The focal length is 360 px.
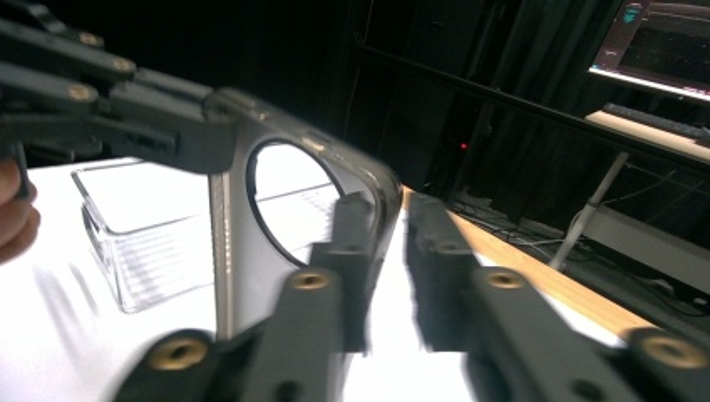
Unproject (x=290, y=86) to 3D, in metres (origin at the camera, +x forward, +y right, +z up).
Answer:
(1.272, -0.220, 0.406)

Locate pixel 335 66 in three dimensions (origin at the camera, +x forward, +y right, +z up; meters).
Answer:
(1.315, -0.064, 0.493)

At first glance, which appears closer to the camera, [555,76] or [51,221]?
[51,221]

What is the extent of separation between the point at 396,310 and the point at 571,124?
2.823 ft

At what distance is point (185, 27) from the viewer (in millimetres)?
932

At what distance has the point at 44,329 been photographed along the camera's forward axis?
241 mm

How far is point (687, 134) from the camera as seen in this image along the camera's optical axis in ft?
3.595

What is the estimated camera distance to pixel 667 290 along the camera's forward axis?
1.649m

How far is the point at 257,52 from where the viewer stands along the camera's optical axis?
1.113 m

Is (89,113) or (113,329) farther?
(113,329)

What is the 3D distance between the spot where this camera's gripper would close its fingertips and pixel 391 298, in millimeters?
238

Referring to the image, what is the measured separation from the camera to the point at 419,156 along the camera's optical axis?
5.159ft

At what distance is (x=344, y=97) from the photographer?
4.605 feet

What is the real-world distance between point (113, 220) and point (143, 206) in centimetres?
3.4

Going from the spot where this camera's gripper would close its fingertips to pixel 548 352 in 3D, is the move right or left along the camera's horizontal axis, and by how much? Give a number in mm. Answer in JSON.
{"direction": "right", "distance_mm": 19}

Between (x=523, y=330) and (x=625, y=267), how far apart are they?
2139 millimetres

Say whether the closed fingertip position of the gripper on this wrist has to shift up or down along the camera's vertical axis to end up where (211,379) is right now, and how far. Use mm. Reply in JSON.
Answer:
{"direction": "down", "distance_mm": 18}

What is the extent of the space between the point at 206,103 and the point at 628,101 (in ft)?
6.400

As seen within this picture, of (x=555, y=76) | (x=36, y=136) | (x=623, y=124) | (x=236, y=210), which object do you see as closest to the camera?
(x=36, y=136)

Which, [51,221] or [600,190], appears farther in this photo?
[600,190]

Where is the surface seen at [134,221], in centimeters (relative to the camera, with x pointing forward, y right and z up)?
(35.3, -21.3, -1.9)

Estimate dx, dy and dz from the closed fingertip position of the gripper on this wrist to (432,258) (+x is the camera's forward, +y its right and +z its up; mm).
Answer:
(-34, 8, -4)

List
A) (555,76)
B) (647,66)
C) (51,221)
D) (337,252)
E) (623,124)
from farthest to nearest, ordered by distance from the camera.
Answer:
(555,76)
(647,66)
(623,124)
(51,221)
(337,252)

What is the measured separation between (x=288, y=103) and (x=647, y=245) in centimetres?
143.9

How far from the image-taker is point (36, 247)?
30.0 cm

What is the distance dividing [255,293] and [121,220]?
0.259 metres

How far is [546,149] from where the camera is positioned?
5.882 ft
